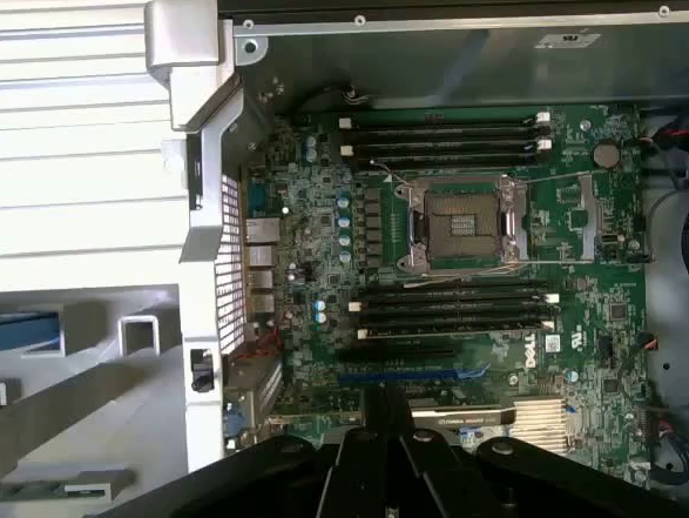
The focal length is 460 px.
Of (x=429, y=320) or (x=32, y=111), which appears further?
(x=32, y=111)

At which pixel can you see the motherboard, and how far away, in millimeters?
[468,268], 357 millimeters

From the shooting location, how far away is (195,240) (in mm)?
217

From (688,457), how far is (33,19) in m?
0.627

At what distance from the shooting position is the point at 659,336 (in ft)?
1.212

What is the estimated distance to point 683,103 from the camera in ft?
1.157

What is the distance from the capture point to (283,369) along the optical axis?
361 millimetres

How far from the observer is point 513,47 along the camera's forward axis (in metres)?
0.251

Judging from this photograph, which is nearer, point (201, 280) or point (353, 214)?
point (201, 280)

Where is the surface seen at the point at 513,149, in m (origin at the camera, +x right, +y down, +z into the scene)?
(0.130, -0.084, 0.353)

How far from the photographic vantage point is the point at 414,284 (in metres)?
0.350

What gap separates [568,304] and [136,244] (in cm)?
34.8

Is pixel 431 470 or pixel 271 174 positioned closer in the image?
pixel 431 470

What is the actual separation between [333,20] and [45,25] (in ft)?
0.991

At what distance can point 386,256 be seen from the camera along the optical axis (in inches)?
14.13

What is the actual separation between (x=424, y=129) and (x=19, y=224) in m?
0.335

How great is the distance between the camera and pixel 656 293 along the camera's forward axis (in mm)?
371

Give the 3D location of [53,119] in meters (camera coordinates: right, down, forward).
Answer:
(-0.237, -0.114, 0.374)
